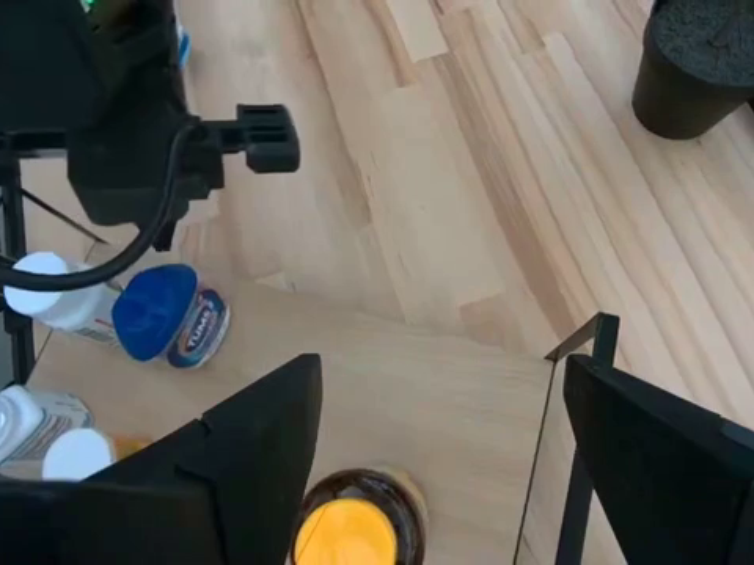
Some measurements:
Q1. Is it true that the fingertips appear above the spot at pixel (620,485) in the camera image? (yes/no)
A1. Yes.

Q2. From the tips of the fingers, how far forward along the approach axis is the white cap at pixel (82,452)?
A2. 166 mm forward.

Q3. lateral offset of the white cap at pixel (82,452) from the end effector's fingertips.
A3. About 213 mm left, I think.

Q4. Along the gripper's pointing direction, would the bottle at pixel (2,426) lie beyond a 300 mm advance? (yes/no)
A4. no

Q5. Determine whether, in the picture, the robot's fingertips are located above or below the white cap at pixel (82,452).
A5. The robot's fingertips appear above the white cap at pixel (82,452) in the picture.

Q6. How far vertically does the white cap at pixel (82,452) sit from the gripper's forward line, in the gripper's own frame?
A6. Jog 155 mm down.

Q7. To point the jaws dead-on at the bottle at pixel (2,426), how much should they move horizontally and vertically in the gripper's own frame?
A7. Shift 262 mm left and 138 mm down.

